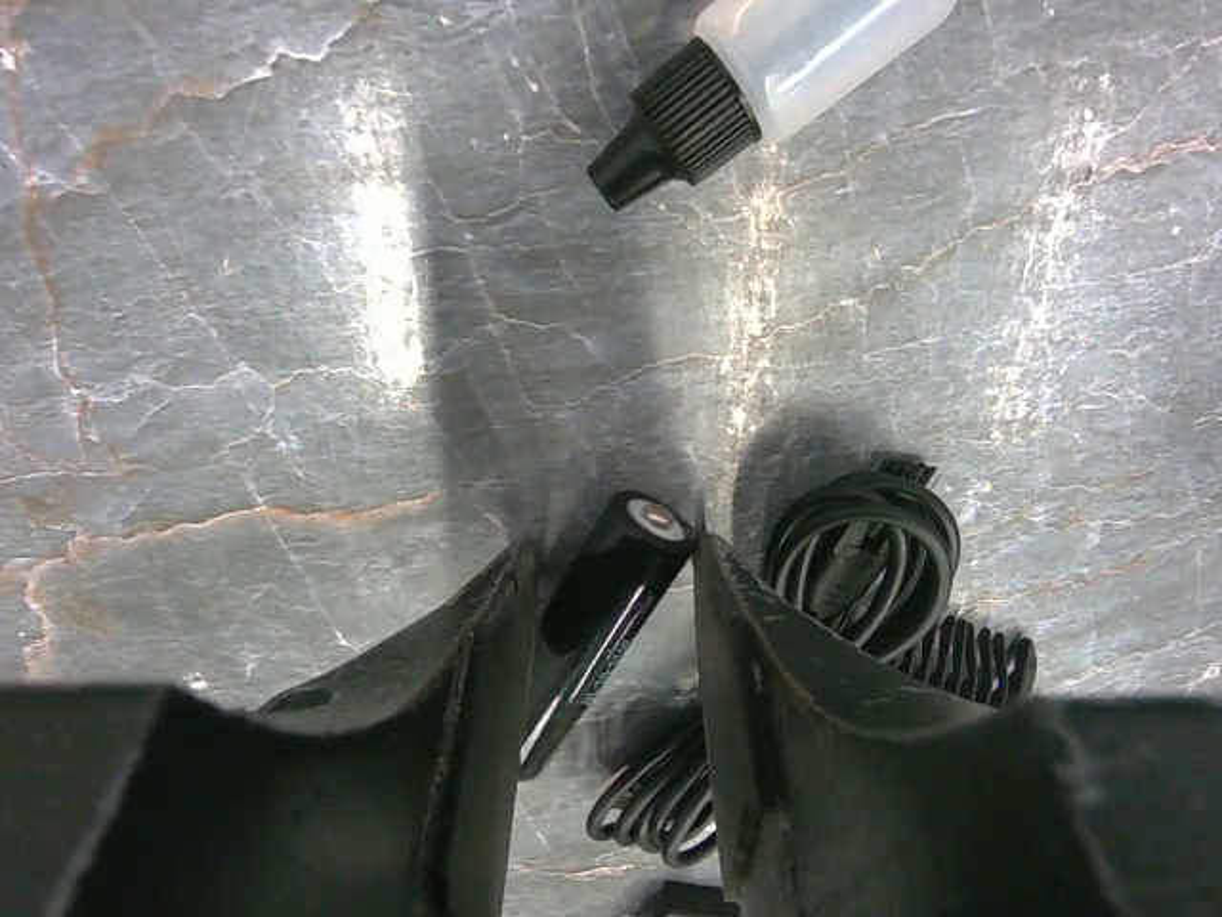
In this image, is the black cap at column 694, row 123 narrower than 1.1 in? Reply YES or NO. YES
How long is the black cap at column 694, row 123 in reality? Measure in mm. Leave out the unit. 23
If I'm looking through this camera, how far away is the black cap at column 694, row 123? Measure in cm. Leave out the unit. 10.1
